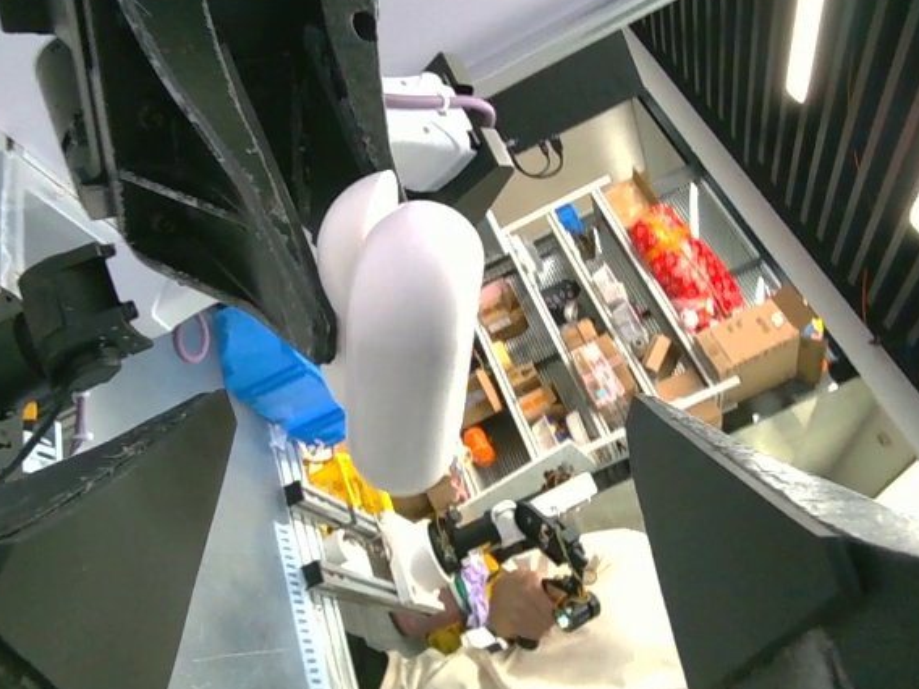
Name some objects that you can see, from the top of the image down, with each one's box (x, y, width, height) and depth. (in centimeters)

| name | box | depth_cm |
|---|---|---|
| cardboard box | [603, 170, 56, 60] | 434.5 |
| red plastic bag | [629, 204, 115, 128] | 395.8 |
| cardboard box | [696, 299, 105, 102] | 365.6 |
| cardboard box | [561, 319, 36, 32] | 408.9 |
| cardboard box | [642, 335, 38, 42] | 386.2 |
| cardboard box | [506, 364, 34, 32] | 422.3 |
| cardboard box | [461, 369, 42, 60] | 422.4 |
| cardboard box | [518, 385, 39, 39] | 412.4 |
| orange plastic object | [463, 427, 34, 40] | 413.3 |

